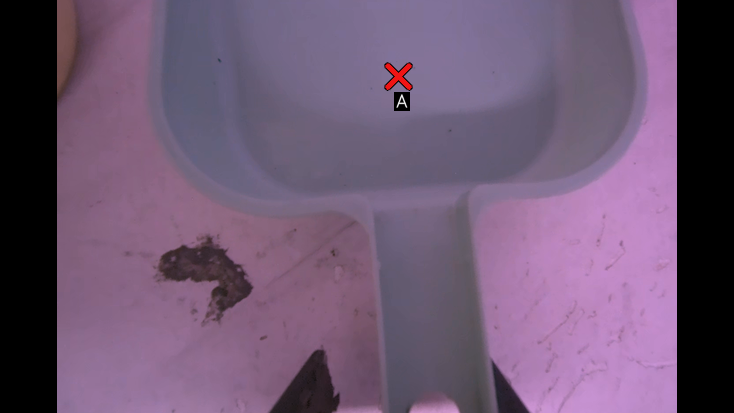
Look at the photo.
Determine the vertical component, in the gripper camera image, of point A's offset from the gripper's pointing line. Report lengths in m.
Up by 0.076 m
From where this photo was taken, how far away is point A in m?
0.112 m
